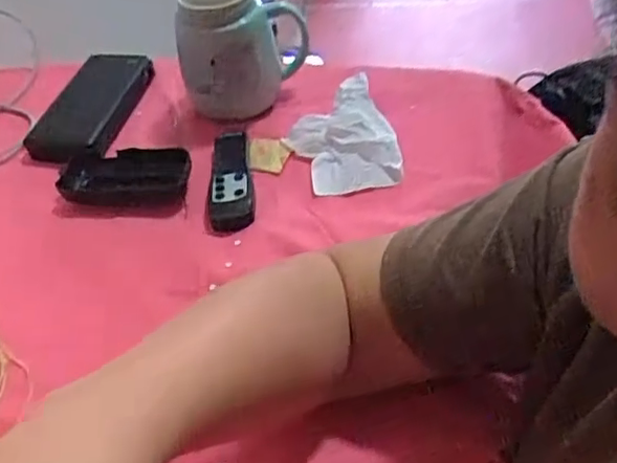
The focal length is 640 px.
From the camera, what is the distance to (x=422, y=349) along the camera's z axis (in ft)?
1.178

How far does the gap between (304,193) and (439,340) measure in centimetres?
20.6

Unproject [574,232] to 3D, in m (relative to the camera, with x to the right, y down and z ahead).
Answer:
(0.145, 0.000, 0.349)

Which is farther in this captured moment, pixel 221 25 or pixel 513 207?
pixel 221 25

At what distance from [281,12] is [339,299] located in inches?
13.03

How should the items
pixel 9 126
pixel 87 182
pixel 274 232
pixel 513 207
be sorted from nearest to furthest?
pixel 513 207 → pixel 274 232 → pixel 87 182 → pixel 9 126

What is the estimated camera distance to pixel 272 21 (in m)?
0.589

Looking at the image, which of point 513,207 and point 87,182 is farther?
point 87,182

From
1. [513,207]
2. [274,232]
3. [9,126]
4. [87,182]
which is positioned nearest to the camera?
[513,207]

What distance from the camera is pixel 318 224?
1.676ft

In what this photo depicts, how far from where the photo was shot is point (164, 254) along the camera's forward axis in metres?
0.498

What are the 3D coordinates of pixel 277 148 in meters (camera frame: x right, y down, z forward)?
(-0.028, -0.075, 0.573)

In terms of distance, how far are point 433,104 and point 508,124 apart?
73mm

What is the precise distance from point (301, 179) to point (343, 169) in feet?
0.119

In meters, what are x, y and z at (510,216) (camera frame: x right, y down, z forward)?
(0.108, -0.008, 0.342)

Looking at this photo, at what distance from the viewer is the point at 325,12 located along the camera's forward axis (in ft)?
8.083

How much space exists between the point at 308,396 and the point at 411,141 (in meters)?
0.292

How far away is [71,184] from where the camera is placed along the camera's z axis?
1.789 ft

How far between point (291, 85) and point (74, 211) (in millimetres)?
247

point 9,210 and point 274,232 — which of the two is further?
point 9,210

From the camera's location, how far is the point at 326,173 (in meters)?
0.535

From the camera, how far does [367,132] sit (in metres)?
0.548

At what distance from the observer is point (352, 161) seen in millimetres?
539
